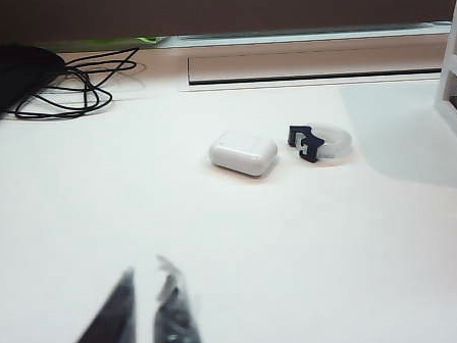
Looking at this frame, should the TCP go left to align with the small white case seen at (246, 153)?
No.
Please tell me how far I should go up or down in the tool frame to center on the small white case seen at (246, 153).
Down by 14.7 cm.
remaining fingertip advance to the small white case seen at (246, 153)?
About 26.2 cm.
